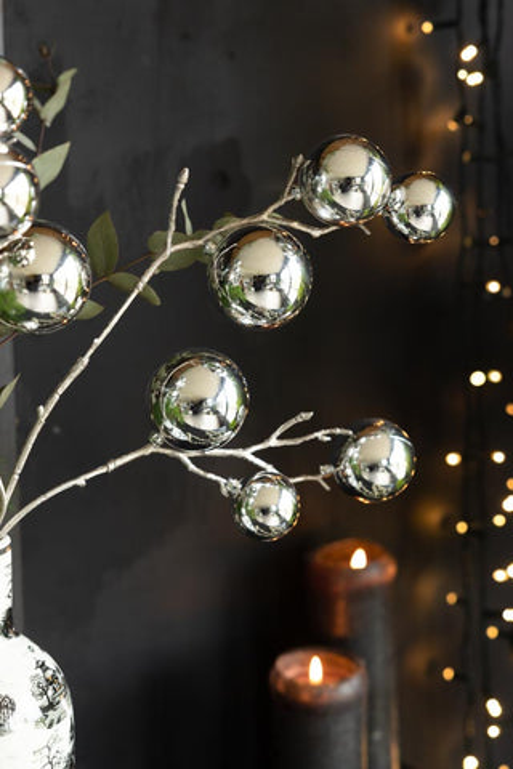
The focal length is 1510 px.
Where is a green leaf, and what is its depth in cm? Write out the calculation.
Location: (103, 245)
Opposite edges: (103, 213), (103, 276)
Size in pixels = 276 - 213 = 63 px
True size ≈ 3.9 cm
Distance = focal length · true size / size in pixels = 1510 · 3.9 / 63 = 93.5 cm
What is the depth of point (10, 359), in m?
1.148
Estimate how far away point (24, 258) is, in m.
0.810
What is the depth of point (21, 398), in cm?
116.7
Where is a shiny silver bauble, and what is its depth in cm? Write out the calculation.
Location: (260, 276)
Opposite edges: (226, 239), (295, 314)
Size in pixels = √((295 - 226)² + (314 - 239)²) = 102 px
True size ≈ 5.8 cm
Distance = focal length · true size / size in pixels = 1510 · 5.8 / 102 = 85.9 cm
